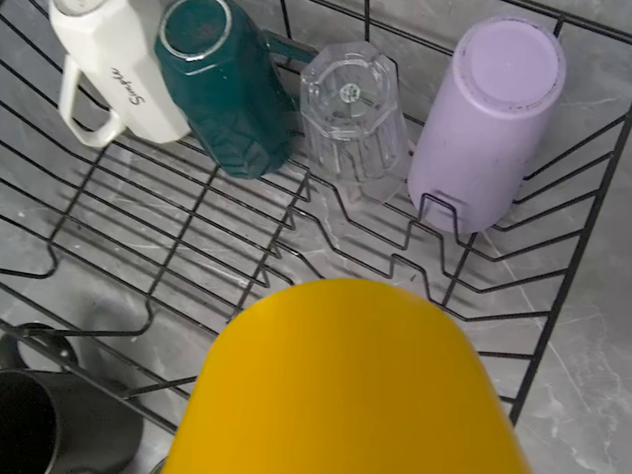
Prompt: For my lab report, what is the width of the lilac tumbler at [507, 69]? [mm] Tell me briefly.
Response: The lilac tumbler at [507, 69]: about 62 millimeters.

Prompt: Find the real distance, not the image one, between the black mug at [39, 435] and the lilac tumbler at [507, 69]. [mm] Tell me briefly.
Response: Somewhere around 409 millimeters.

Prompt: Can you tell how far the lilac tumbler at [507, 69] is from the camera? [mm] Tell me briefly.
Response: Estimated at 233 millimeters.

